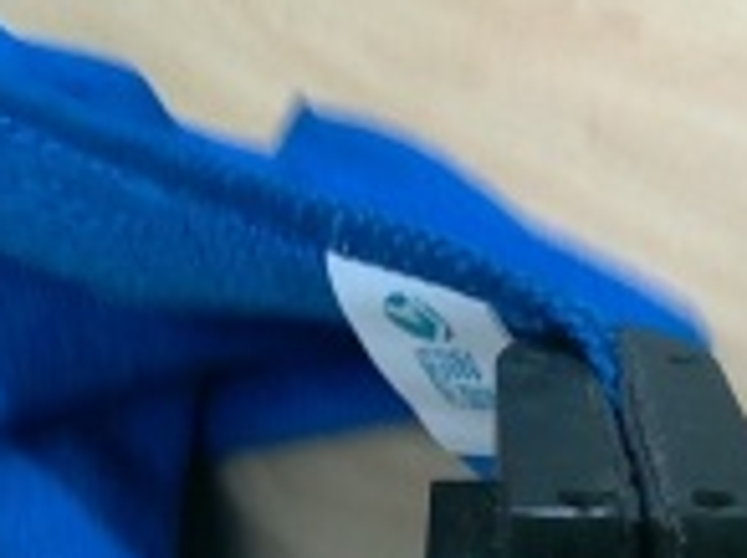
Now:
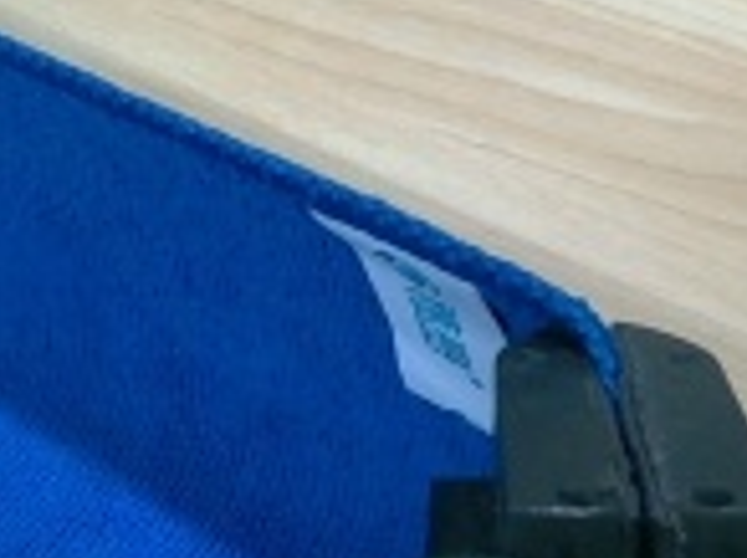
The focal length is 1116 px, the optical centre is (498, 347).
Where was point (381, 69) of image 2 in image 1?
out of view
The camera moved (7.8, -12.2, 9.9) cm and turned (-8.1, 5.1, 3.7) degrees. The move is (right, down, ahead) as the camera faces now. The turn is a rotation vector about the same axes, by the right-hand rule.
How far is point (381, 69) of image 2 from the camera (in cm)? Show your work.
Match in image 1: out of view, so can't triangulate
Depth ≈ 24.8 cm
